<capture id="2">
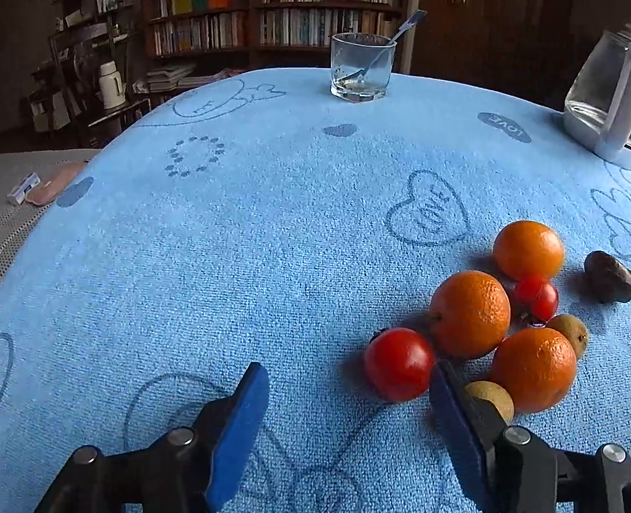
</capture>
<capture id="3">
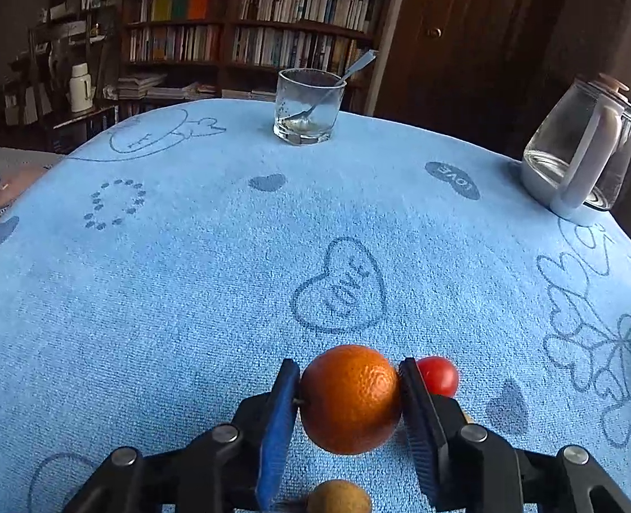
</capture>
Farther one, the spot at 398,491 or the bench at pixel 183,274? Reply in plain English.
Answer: Looks like the bench at pixel 183,274.
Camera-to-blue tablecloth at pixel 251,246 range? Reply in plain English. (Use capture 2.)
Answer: About 196 millimeters from the camera.
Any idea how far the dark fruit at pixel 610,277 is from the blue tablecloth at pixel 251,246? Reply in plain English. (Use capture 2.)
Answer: Close to 218 millimeters.
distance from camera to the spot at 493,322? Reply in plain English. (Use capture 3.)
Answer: I'd say 213 millimeters.
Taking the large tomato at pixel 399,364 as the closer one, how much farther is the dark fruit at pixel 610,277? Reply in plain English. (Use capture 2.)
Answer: That's about 30 millimeters.
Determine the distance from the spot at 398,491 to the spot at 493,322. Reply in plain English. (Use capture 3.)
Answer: Somewhere around 137 millimeters.
